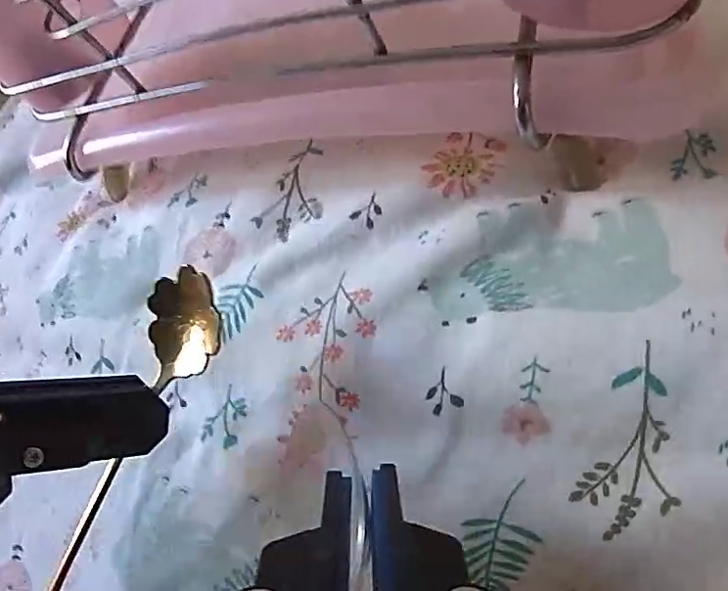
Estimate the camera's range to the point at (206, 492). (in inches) approx. 6.3 inches
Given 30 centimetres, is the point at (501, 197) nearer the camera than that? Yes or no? yes
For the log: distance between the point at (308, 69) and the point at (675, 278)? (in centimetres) approx. 11.6 centimetres
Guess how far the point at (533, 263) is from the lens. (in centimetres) approx. 15.5 centimetres
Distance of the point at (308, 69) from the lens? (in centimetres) approx. 16.8 centimetres
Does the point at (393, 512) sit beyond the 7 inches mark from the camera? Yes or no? no
